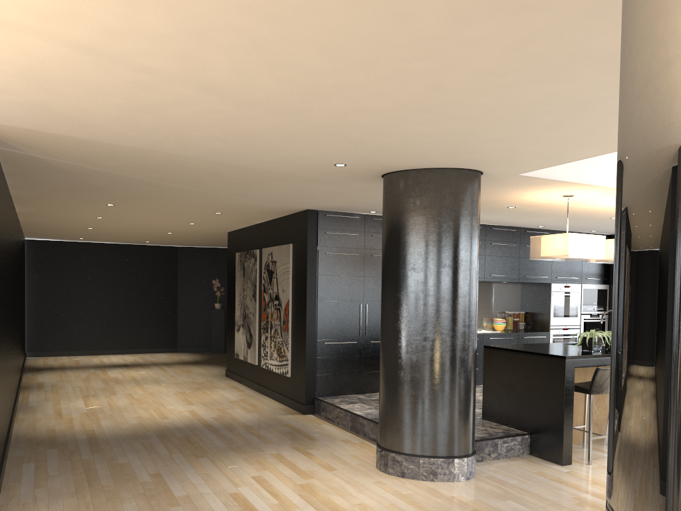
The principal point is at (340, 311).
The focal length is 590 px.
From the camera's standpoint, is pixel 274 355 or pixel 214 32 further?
pixel 274 355

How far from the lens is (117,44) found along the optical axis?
2596 mm

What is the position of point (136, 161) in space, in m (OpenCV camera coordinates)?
(-1.74, -1.28, 5.00)

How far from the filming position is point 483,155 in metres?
4.58

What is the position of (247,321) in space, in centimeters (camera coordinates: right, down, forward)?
(-158, 17, 994)

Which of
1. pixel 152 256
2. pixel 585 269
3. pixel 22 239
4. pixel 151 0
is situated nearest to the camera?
pixel 151 0

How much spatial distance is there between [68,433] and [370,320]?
13.2ft

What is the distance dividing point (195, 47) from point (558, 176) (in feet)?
13.0

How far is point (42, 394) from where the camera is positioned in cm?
897

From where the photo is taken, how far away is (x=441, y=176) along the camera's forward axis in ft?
16.6

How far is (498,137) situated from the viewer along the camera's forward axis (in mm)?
4043

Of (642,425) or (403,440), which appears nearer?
(642,425)

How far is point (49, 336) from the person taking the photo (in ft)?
45.3

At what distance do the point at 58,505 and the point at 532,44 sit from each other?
14.5 feet

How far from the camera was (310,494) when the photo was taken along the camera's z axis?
480 cm

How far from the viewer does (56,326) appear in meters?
13.9

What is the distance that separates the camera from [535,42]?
98.9 inches

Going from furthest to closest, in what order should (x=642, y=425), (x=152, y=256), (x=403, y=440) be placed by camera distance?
(x=152, y=256)
(x=403, y=440)
(x=642, y=425)

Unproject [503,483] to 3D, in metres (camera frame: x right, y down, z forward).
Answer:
(1.43, 1.50, 5.15)

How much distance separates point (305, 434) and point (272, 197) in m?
2.78

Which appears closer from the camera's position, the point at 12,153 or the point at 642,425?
the point at 642,425

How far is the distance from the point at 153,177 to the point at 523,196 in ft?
12.9

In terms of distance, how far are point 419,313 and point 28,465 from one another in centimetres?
386
